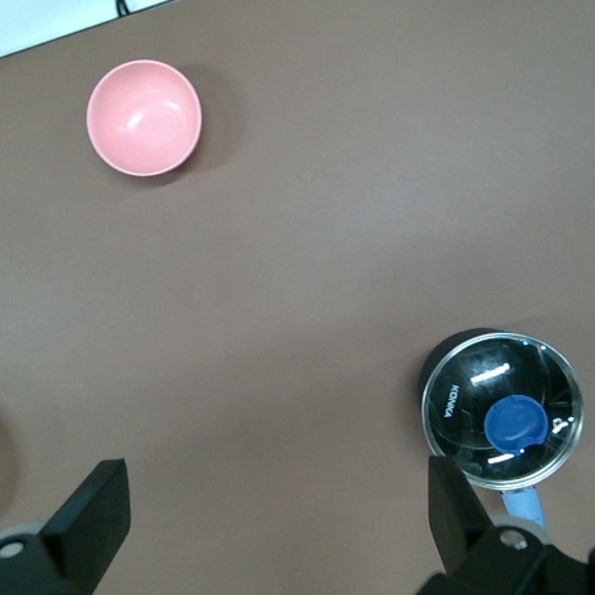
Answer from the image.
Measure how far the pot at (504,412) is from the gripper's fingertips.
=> 40.2 centimeters.
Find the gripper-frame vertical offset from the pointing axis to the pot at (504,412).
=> Down by 11.0 centimeters.
